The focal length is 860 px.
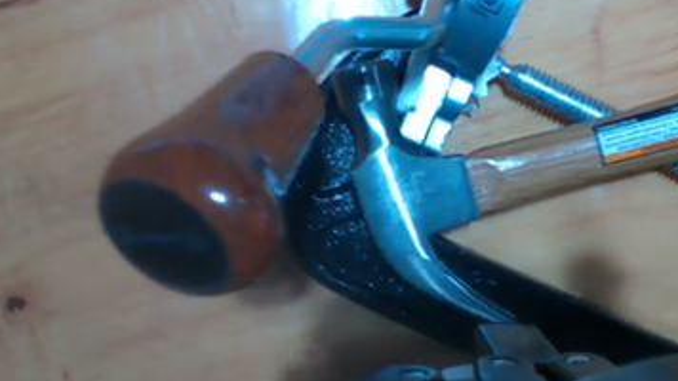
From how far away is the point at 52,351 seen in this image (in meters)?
0.42

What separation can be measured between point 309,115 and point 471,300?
0.604 ft

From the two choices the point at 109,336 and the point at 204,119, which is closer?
the point at 204,119

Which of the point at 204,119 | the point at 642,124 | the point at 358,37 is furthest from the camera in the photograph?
the point at 642,124

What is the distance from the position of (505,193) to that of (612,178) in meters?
0.05

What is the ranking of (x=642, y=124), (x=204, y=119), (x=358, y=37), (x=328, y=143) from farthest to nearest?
1. (x=328, y=143)
2. (x=642, y=124)
3. (x=358, y=37)
4. (x=204, y=119)

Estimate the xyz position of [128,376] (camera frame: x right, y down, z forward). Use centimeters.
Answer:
(-10.2, 8.9, 42.5)

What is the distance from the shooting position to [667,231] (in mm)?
419

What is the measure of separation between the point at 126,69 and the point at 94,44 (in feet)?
0.06

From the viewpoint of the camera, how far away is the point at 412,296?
1.322ft

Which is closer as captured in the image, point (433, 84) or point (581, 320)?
point (433, 84)

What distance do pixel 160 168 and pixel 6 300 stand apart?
0.27 meters

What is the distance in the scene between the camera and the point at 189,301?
1.385 feet

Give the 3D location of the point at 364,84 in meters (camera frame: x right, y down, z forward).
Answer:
(0.011, -0.046, 0.372)

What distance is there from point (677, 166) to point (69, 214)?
288mm

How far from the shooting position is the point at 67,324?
1.388 feet

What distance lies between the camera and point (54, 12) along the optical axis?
413 mm

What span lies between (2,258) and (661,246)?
1.046 feet

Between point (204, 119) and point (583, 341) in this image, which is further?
point (583, 341)

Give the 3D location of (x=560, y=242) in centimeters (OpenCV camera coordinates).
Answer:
(10.8, 2.6, 41.9)

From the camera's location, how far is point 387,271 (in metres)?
0.40

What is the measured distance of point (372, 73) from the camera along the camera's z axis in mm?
372

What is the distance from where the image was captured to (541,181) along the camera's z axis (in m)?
0.38
